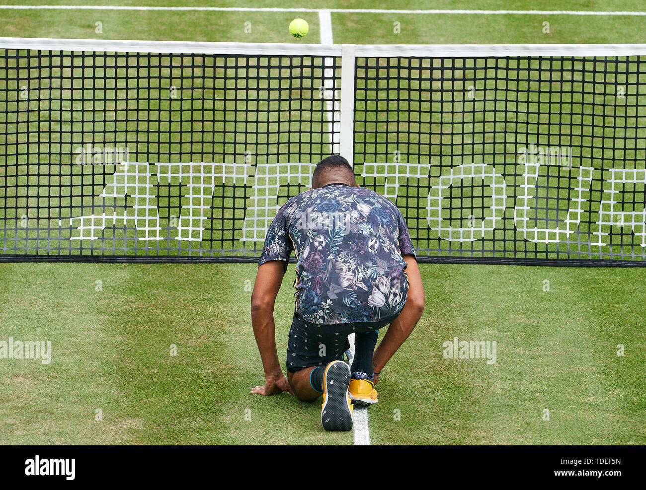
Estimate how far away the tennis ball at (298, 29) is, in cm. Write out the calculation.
Opposite edges: (288, 27), (309, 27)
Real size ~ 32.6 cm
Apparent size = 309 - 288 = 21 px
Focal length ~ 870 px
Distance = focal length * real size / apparent size = 870 * 32.6 / 21 = 1350.6 cm
